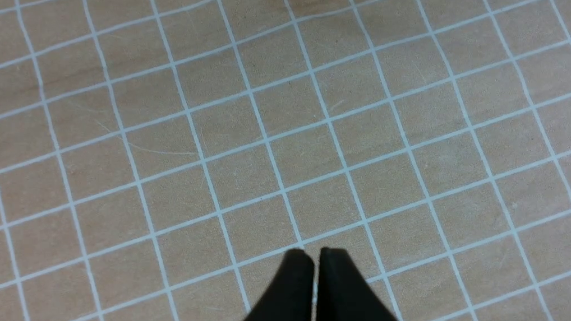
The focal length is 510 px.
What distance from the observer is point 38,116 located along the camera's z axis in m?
0.37

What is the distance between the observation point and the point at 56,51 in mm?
381

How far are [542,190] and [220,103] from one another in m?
0.24

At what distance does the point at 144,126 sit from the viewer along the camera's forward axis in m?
0.37

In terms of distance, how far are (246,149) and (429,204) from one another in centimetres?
13.5

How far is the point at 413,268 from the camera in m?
0.34

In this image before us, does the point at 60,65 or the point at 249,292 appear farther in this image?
the point at 60,65

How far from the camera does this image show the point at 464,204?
1.152 ft

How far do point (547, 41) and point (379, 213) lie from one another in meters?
0.18

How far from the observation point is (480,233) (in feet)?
1.14

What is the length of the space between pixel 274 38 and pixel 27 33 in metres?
0.18

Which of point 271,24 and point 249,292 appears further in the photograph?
point 271,24

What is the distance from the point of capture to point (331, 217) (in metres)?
0.35

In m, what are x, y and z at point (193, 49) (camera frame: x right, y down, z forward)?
(-0.068, -0.083, 0.379)

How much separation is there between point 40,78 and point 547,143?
37.0 cm

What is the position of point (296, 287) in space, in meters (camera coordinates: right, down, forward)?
(0.002, 0.024, 0.095)

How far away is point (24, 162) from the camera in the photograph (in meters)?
0.37

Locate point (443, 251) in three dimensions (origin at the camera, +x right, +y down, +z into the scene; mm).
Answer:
(109, 63, 345)

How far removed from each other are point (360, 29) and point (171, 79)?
145 mm

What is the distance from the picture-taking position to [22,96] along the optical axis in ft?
1.23
